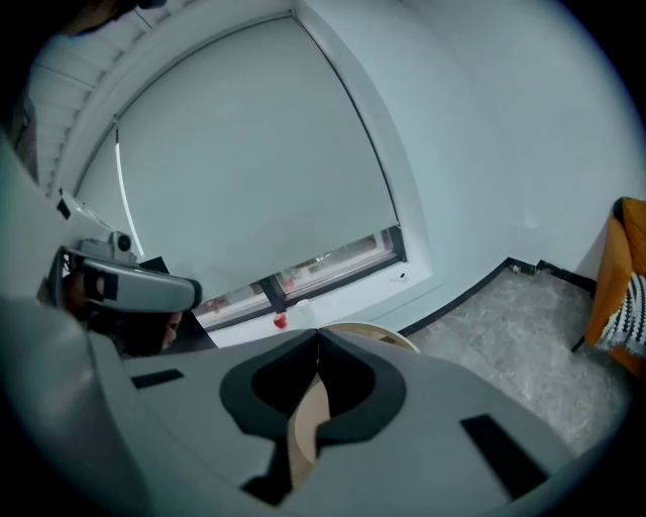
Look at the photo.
> Please identify which of pixel (409, 339) and the drawn blind at pixel (242, 171) is nearest the camera.
1) the drawn blind at pixel (242, 171)
2) pixel (409, 339)
1
> depth of pixel (377, 246)
1) 90 inches
2) 47 inches
2
> Pixel (330, 214) closer than pixel (384, 265)?
1) No
2) Yes
2
> does pixel (216, 217) exceed 44 inches in distance from the camera
1) No
2) Yes
1
> Guess how far pixel (452, 283) is from the lens.
1) 19 inches
2) 31 inches
3) 12 inches
2
> Checking: how far is pixel (408, 330) from my camera right now?
1) 19 inches
2) 11 inches
3) 33 inches
4) 6 inches
3
> Length of the straight line joining pixel (409, 339) and the drawn blind at pixel (242, 171)?
1) 55 inches
2) 36 inches
3) 24 inches
1
